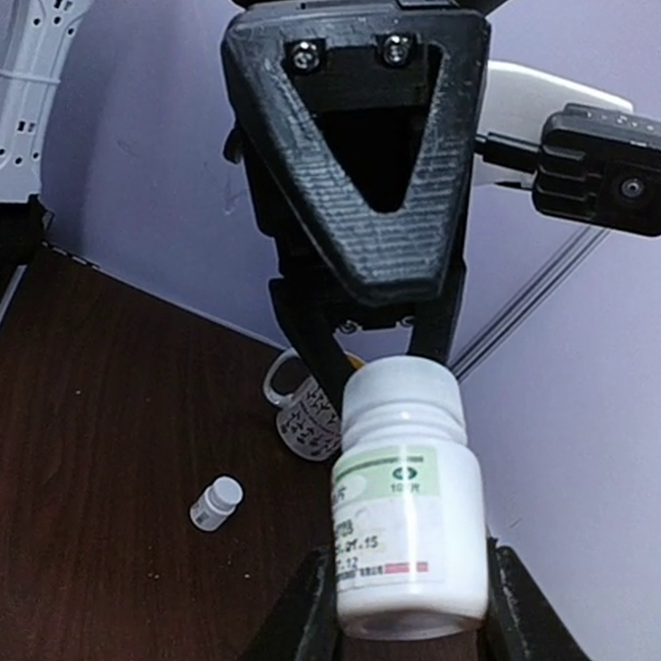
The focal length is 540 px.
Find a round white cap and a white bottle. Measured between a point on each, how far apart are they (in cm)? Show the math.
Round white cap: pixel (393, 380), depth ≈ 10.4 cm
White bottle: pixel (407, 493), depth ≈ 8.5 cm
Gap in the image plane ≈ 1.6 cm
Depth gap = 10.4 - 8.5 = 1.9 cm
Distance = √(gap in the image plane² + depth gap²) = √(1.6² + 1.9²) = 2.5 cm
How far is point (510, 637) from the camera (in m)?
0.065
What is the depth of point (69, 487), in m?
0.387
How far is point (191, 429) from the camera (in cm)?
54.6
